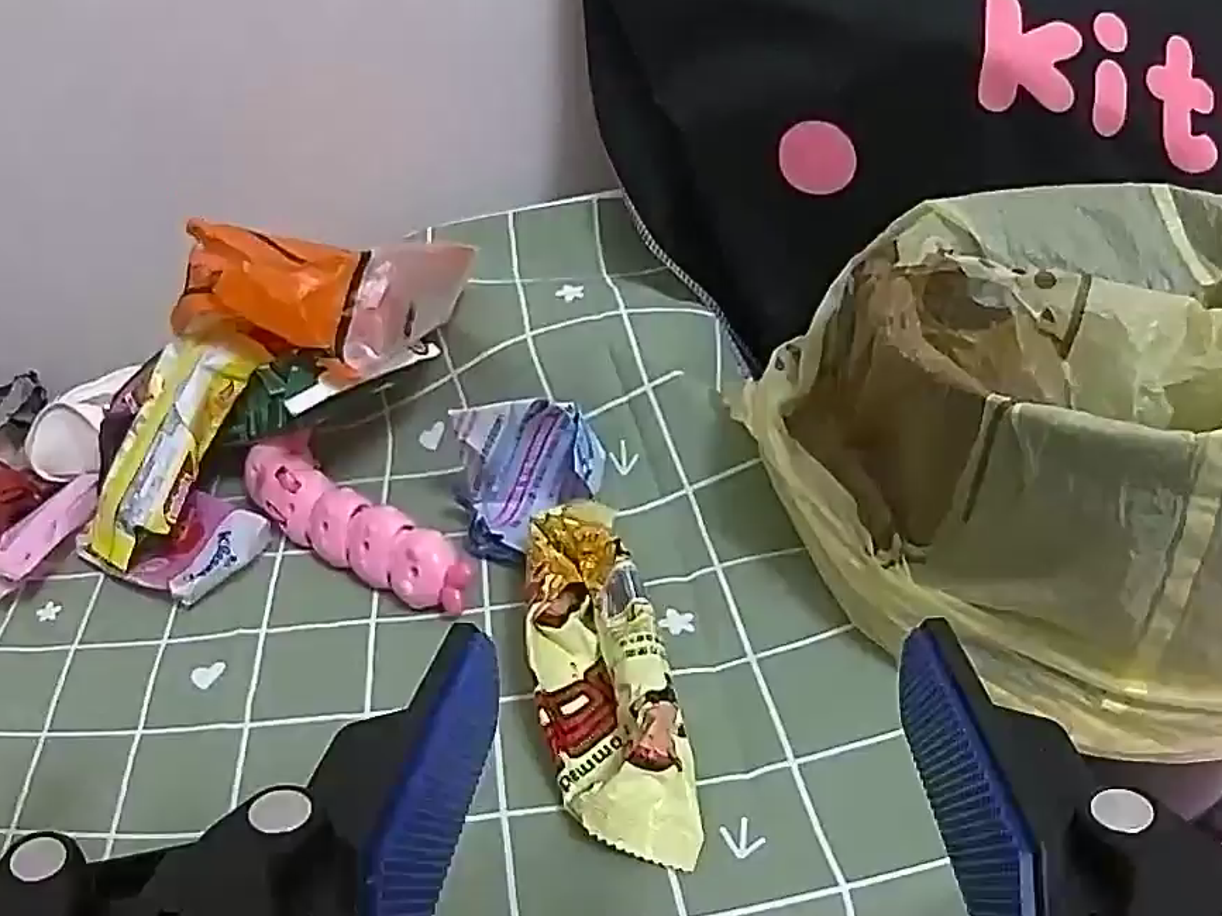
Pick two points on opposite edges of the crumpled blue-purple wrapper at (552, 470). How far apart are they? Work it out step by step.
Actual span ≈ 6.8 cm
Endpoints: (456, 493), (605, 458)
Span in pixels = √((605 − 456)² + (493 − 458)²) = 153 px
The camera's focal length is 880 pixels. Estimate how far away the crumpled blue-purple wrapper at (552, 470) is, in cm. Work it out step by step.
Depth = focal length × actual span / span in pixels = 880 × 6.8 / 153 = 39.1 cm
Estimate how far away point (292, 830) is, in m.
0.070
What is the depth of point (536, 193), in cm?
49.2
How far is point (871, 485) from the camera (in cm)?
31.4
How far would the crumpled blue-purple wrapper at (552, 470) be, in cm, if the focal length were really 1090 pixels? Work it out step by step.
Depth = focal length × actual span / span in pixels = 1090 × 6.8 / 153 = 48.4 cm
